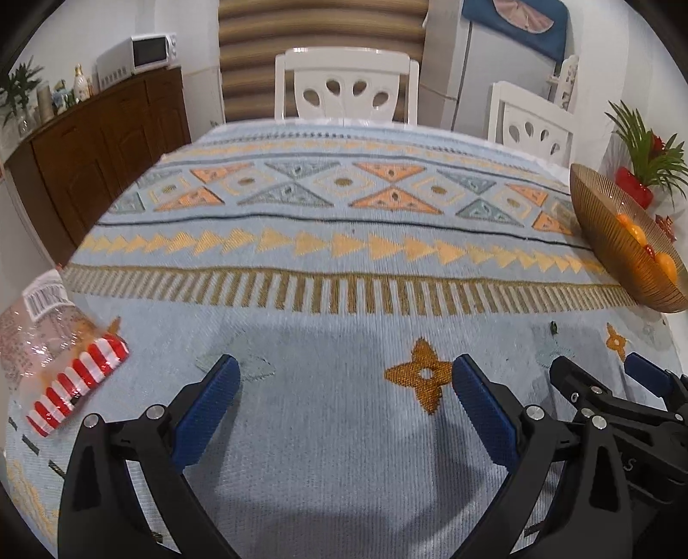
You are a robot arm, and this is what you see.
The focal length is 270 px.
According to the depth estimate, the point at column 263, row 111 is 1451 millimetres from the camera.
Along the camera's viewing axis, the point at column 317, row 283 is 167 millimetres out.
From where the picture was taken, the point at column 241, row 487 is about 86 millimetres away.
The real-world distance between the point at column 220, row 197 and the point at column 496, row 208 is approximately 284 millimetres.
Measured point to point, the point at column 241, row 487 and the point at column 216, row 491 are 13 millimetres apart.
